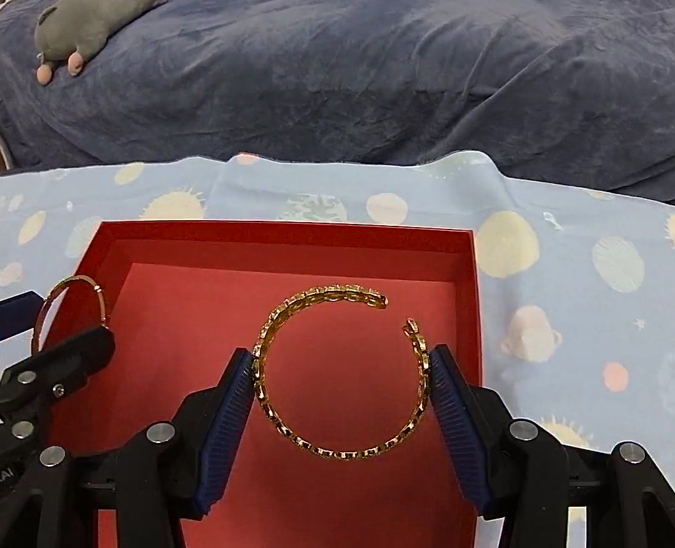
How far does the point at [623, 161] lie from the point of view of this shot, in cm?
Approximately 59.5 centimetres

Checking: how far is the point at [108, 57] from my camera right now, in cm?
Approximately 69.8 centimetres

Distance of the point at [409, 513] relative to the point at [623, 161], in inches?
Approximately 30.1 inches

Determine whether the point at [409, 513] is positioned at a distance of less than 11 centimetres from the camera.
No

